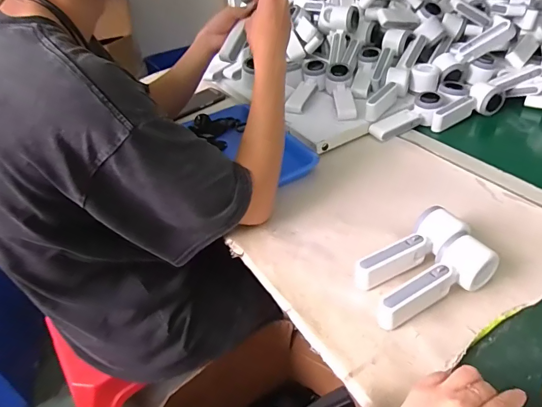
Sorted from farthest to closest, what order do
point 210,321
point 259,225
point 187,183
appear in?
point 210,321, point 259,225, point 187,183

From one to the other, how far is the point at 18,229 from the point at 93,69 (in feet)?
0.774

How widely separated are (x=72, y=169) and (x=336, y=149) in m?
0.471

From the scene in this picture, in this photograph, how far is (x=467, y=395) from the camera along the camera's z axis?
0.345 m

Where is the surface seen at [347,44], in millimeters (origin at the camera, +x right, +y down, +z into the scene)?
(187, -387, 977)

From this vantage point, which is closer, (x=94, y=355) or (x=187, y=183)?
(x=187, y=183)

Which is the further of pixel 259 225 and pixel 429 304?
pixel 259 225

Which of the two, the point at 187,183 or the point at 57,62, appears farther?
the point at 187,183

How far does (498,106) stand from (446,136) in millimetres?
113

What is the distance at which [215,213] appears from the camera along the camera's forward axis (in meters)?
0.575

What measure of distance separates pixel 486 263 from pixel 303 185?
0.313 meters

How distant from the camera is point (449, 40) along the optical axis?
92.8 centimetres

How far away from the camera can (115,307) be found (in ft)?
2.138

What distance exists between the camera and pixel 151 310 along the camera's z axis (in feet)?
2.220

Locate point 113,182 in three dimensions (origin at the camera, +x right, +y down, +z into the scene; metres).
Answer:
(-0.203, -0.027, 0.523)

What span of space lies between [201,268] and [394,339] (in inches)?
14.25

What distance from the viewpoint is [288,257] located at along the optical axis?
58.8 centimetres

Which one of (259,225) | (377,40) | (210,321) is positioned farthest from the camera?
(377,40)

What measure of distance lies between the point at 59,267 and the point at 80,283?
4.2 cm

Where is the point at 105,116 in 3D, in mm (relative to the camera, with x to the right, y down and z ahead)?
(-188, -100, 463)

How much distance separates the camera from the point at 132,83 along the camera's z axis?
50.0 cm

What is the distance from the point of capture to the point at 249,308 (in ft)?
2.568

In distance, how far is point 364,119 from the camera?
818 millimetres
